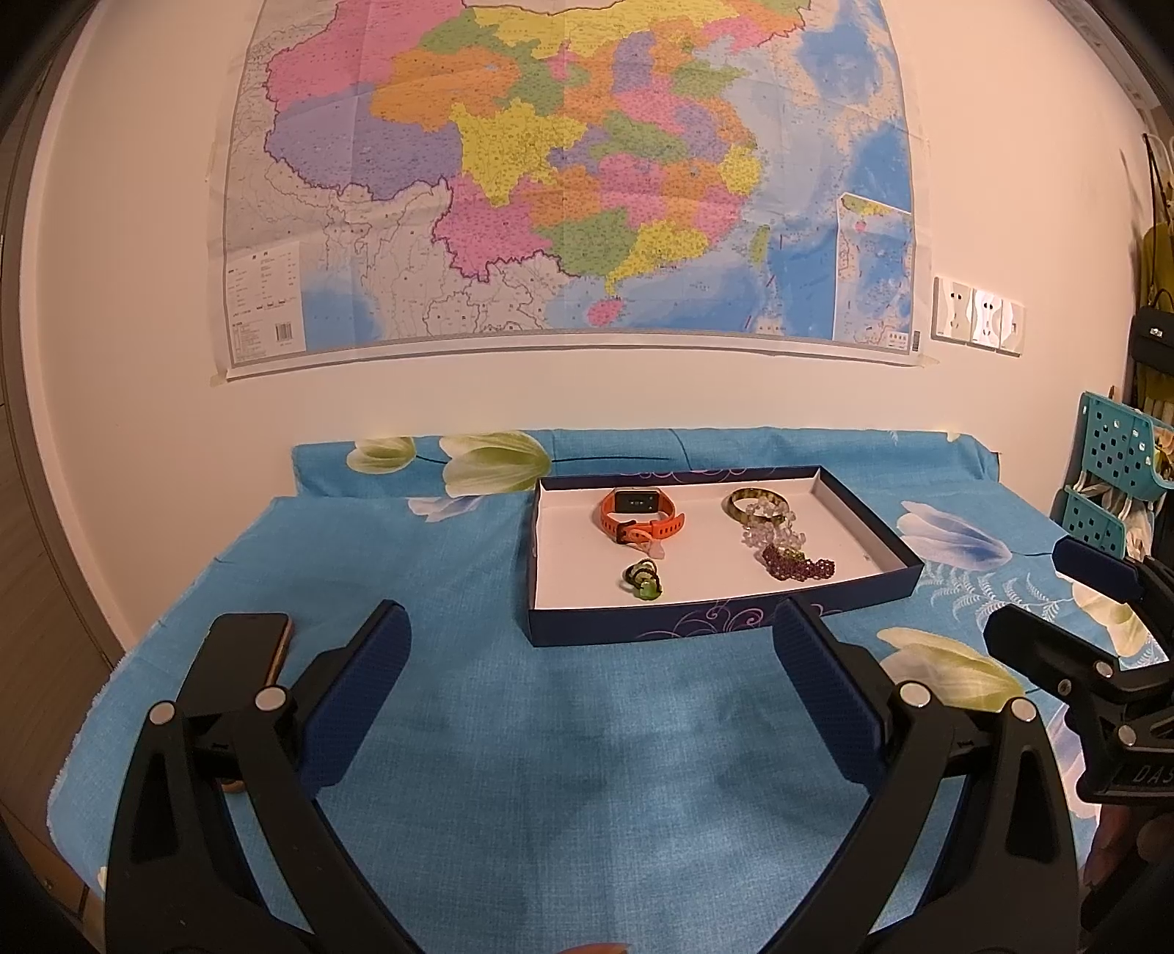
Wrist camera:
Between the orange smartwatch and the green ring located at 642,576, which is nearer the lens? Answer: green ring
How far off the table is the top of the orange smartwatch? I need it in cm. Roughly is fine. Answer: 2
